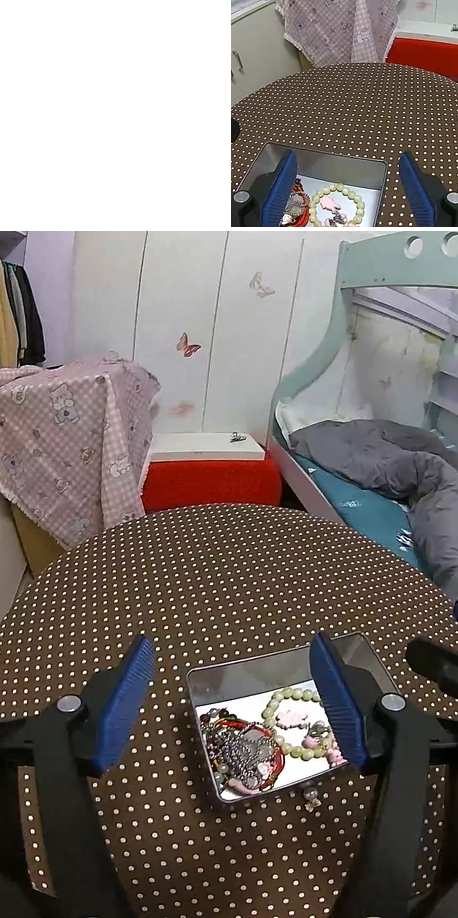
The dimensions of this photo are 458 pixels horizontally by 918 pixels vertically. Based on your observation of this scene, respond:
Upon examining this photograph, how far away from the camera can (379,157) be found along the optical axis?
0.963ft

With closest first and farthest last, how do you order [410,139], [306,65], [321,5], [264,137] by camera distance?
[410,139], [264,137], [321,5], [306,65]

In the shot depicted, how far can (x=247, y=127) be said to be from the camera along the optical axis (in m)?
0.36

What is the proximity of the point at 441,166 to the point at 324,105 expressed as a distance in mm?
222

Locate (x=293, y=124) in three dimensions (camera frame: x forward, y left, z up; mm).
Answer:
(361, 86, -19)

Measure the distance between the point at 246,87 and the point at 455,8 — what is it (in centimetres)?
153.0

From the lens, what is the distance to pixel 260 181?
0.09 meters

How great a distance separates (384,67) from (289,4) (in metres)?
0.85

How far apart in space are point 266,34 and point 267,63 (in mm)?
157

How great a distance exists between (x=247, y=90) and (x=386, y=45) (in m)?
0.90

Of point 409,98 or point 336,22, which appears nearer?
point 409,98

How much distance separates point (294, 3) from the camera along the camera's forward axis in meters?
1.05

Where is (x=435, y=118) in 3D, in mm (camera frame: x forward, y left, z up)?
(334, -148, -10)

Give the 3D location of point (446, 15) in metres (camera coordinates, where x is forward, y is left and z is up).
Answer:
(1.434, -0.792, 0.747)

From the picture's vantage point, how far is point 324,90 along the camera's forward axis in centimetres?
42.2

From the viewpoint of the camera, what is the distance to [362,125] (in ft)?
1.12

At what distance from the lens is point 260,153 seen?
23.3cm

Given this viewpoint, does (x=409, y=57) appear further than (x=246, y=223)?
Yes

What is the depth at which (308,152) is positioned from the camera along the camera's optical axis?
0.756 ft

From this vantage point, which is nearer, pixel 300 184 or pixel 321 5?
pixel 300 184

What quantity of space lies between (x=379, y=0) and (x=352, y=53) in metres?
0.41

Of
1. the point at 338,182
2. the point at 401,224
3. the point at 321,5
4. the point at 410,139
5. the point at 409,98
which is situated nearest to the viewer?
the point at 401,224

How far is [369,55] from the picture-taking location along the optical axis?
3.408 feet
